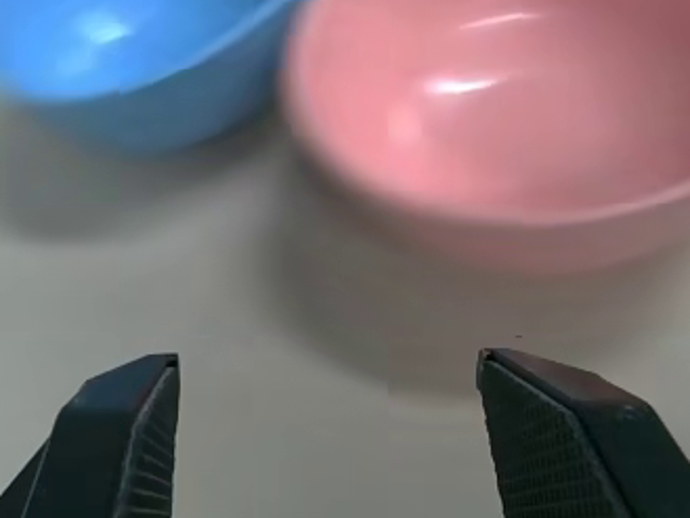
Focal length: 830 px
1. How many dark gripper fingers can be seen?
Two
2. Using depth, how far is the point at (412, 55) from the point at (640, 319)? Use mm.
110 mm.
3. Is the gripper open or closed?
The gripper is open.
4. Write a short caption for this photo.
A blue bowl and a pink bowl rest on a pale surface in front of a gripper.
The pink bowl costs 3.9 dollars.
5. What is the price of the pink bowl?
3.9 dollars
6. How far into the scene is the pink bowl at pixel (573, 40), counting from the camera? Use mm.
262 mm.
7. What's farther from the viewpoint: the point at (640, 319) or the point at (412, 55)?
The point at (412, 55).
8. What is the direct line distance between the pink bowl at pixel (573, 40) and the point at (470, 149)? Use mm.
47 mm.
